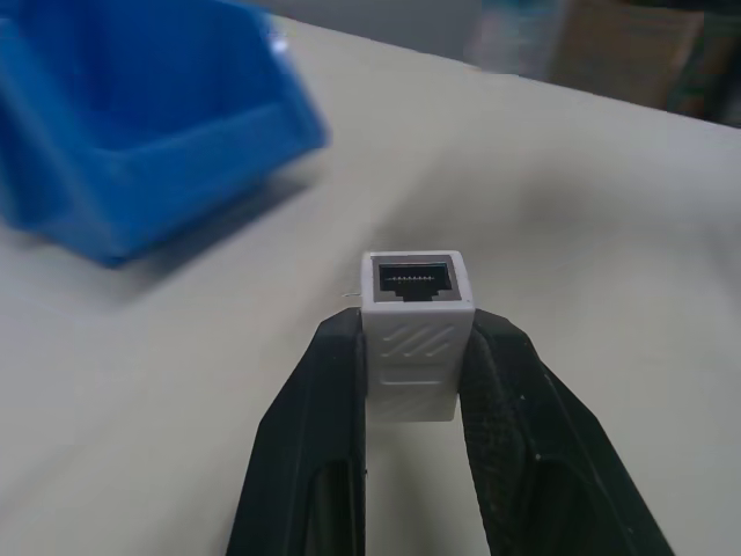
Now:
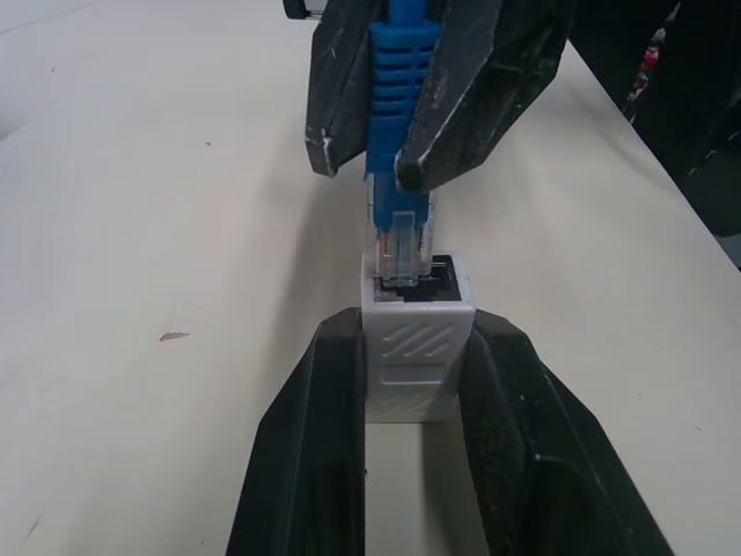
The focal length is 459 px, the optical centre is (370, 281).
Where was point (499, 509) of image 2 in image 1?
on the gripper
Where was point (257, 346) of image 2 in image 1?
hidden
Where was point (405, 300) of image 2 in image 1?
moved
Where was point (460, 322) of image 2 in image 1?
on the gripper
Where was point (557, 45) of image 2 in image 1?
out of view
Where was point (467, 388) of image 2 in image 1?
on the gripper
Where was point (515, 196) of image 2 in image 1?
out of view
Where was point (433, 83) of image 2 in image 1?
moved
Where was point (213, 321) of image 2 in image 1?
hidden
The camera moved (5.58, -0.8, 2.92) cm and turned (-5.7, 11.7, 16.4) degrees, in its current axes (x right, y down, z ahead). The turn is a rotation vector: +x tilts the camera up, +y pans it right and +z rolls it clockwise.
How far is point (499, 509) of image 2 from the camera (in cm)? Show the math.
In image 1: it moves with the camera, so can't triangulate
Depth by eye ~ 6.6 cm
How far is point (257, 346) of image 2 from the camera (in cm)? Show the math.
In image 1: hidden, so can't triangulate
Depth by eye ~ 11.9 cm
